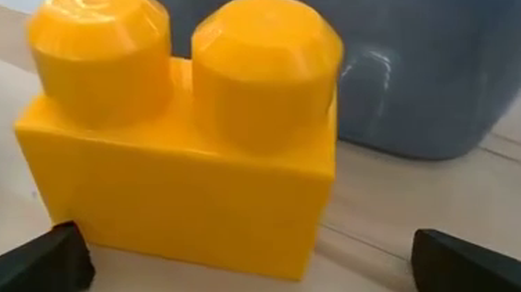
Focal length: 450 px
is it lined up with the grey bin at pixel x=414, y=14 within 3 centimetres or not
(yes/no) no
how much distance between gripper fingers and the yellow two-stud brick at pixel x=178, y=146 ~0.04 metres
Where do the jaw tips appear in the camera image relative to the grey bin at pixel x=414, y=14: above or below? below
